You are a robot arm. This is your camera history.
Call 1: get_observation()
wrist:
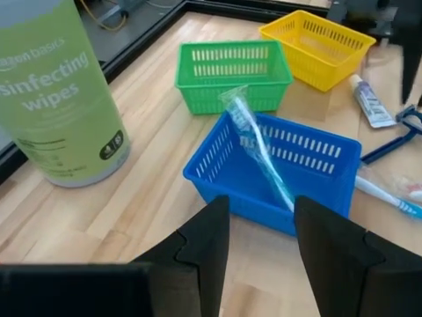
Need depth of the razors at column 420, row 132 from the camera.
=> approx. 0.355 meters
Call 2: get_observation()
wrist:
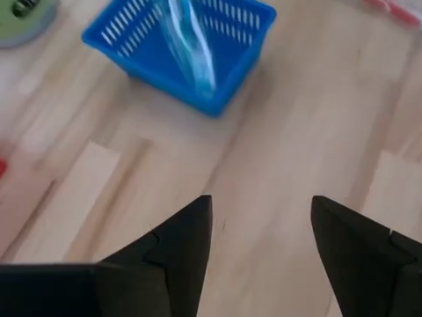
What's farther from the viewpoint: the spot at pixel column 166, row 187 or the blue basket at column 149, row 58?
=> the blue basket at column 149, row 58
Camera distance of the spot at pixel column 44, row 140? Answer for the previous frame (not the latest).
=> approx. 0.280 meters
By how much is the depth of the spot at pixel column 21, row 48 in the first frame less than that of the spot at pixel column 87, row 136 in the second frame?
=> 0.090 meters
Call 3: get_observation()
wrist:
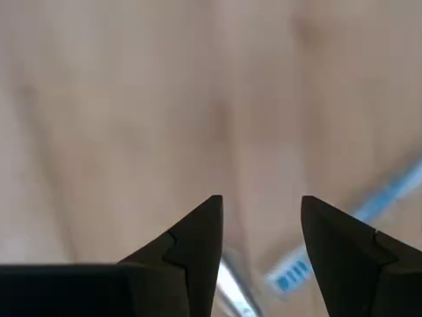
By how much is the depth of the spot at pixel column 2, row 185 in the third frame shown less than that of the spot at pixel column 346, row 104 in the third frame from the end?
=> 0.184 meters
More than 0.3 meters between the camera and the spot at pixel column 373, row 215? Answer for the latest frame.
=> no
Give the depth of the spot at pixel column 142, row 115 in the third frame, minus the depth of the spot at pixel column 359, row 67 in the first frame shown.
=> -0.271 meters
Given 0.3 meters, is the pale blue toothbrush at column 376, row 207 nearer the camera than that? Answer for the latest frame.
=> yes
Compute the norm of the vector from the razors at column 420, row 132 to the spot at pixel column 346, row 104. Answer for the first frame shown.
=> approx. 0.106 meters
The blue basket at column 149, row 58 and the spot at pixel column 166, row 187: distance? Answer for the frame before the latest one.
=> approx. 0.149 meters
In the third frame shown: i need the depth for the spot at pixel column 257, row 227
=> approx. 0.211 meters
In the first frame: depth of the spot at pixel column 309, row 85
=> approx. 0.445 meters
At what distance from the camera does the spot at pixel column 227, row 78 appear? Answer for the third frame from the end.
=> approx. 0.461 meters
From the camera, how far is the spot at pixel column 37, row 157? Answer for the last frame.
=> approx. 0.215 meters
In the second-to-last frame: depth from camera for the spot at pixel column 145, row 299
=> approx. 0.051 meters
